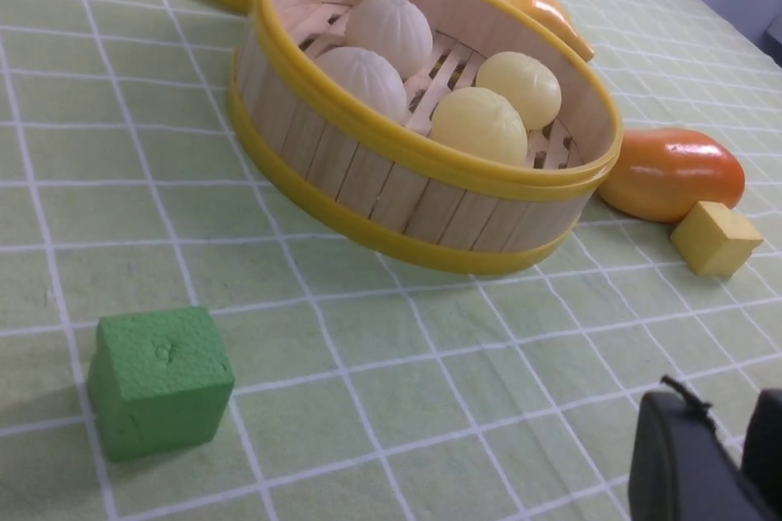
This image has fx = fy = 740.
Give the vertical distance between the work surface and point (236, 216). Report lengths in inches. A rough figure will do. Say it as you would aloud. zero inches
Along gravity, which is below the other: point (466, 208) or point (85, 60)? point (85, 60)
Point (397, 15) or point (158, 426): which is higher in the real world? point (397, 15)
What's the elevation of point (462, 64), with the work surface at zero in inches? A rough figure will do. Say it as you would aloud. one inch
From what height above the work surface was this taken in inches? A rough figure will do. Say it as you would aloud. nine inches
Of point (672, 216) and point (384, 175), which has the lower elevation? point (672, 216)
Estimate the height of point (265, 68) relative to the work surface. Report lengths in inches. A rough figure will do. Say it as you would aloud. two inches
